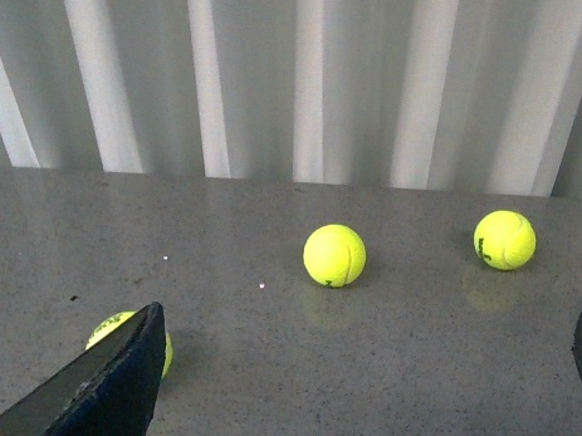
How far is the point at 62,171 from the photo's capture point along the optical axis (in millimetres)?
785

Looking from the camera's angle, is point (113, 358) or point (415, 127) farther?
point (415, 127)

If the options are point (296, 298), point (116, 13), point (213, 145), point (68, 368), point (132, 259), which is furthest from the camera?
point (213, 145)

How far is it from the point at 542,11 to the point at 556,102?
116mm

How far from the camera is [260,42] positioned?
66.3cm

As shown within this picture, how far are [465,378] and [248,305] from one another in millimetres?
222

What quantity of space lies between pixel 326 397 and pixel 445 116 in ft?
1.402

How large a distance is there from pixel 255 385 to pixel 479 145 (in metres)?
0.477

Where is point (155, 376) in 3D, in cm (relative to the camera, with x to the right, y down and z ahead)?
(-2.6, 3.0, 9.7)

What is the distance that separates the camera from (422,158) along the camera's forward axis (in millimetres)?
707

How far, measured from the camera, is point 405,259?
1.953 feet

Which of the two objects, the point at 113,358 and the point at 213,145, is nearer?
the point at 113,358

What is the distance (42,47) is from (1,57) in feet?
0.174

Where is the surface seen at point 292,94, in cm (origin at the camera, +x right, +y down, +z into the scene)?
(0.2, -16.9, 69.0)

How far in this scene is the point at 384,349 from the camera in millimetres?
468

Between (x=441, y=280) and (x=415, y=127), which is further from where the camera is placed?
(x=415, y=127)

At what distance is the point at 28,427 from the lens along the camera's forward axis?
6.8 cm

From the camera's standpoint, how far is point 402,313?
51.2 cm

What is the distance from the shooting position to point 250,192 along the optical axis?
0.734 m

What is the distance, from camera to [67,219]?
0.663 m

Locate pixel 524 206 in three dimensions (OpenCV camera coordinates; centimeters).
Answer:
(34.4, -1.7, 71.7)

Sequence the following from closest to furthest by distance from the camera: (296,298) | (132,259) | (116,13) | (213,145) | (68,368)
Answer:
(68,368)
(296,298)
(132,259)
(116,13)
(213,145)

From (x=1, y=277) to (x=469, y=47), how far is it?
24.38 inches
